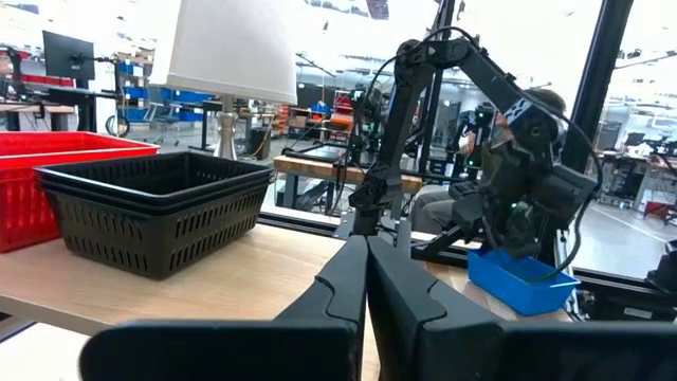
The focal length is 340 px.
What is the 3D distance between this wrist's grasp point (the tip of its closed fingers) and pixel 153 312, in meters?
0.17

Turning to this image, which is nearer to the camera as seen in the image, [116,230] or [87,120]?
[116,230]

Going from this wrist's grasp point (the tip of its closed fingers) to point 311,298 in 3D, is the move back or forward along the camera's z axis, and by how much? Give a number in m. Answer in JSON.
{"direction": "back", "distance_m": 0.044}

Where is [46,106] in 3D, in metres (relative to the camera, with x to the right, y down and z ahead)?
(-2.961, -0.875, 3.402)

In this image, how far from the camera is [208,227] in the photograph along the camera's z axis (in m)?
0.27

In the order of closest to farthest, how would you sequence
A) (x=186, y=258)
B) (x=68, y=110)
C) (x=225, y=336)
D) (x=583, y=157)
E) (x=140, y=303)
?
(x=225, y=336) < (x=140, y=303) < (x=186, y=258) < (x=583, y=157) < (x=68, y=110)

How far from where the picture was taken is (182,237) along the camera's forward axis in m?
0.24

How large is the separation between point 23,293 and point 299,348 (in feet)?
0.86

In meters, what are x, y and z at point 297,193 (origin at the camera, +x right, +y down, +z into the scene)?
(-0.259, -0.002, 2.063)

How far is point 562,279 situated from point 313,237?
48.9 cm

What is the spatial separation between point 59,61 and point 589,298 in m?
4.58

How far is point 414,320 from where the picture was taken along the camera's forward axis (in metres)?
0.06

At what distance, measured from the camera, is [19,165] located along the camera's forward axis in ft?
0.78

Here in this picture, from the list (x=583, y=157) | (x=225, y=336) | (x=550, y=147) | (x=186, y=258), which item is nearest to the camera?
(x=225, y=336)

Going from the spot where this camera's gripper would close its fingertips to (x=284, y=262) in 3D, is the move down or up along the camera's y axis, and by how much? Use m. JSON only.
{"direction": "down", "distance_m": 0.041}

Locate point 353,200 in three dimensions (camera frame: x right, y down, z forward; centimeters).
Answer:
(2.9, 1.6, 75.9)

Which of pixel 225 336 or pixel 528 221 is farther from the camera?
pixel 528 221

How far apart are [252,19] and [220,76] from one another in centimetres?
10.4

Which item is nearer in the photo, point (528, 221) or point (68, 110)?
point (528, 221)

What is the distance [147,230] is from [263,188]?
13.4 centimetres

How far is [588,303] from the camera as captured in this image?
69.0 cm

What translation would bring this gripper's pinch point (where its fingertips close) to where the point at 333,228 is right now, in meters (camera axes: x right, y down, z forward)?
(-0.027, 0.063, 0.707)

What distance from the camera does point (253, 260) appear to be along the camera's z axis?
0.964ft

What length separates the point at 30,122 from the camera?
3.34m

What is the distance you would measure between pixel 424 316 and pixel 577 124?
0.74 meters

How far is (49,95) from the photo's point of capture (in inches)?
136.26

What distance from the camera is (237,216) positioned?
0.31 meters
